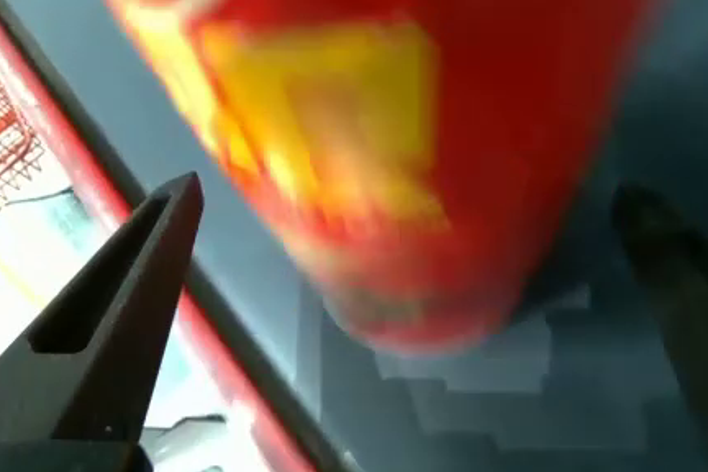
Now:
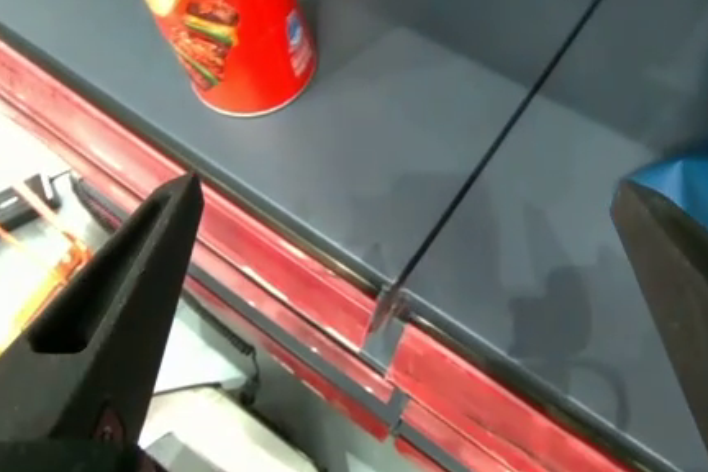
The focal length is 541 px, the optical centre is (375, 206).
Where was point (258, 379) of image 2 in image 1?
hidden
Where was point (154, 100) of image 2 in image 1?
[252, 264]
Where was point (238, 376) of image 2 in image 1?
hidden
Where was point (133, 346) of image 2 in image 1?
on the gripper
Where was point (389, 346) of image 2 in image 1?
out of view
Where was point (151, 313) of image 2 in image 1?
on the gripper
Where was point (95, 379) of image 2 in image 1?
on the gripper
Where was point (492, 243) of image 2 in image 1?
out of view
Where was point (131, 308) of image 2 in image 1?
on the gripper
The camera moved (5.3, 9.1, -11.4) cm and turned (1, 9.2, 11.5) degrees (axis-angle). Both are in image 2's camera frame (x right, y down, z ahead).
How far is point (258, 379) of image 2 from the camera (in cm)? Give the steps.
In image 1: hidden, so can't triangulate
Depth by eye ≈ 90.7 cm
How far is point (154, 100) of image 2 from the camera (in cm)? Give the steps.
In image 1: (252, 264)
Lens distortion: small
Without the rotation = (252, 264) rotated by (-1, -9.2, -11.5) degrees = (173, 310)
Disparity in y = 310 − 100 = 210 px
Pixels from centre = 310 − 206 = 104 px
Depth = (focal length × move down − pixels from centre × move ahead) ÷ disparity = (541 × 9.1 − 104 × (-11.4)) ÷ 210 = (4923.1 − (-1185.6)) ÷ 210 = 6108.7 ÷ 210 = 29.1 cm
